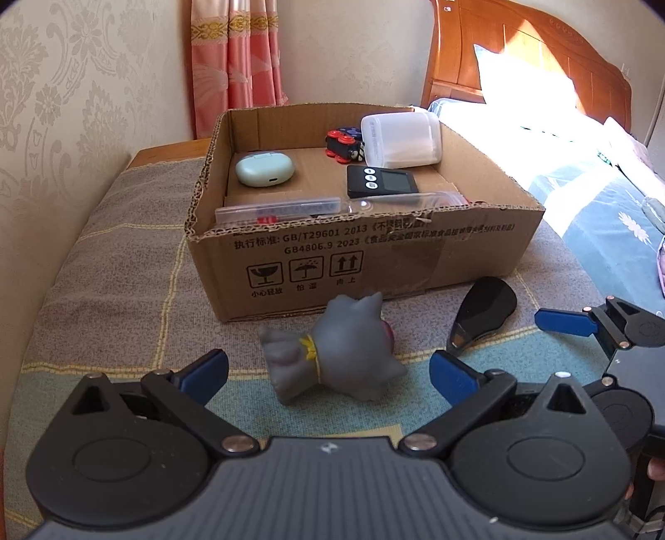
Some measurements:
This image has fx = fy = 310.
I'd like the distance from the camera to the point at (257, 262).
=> 16.9 cm.
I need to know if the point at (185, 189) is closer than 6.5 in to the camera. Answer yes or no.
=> No.
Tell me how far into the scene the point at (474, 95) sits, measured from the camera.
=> 110.3 cm.
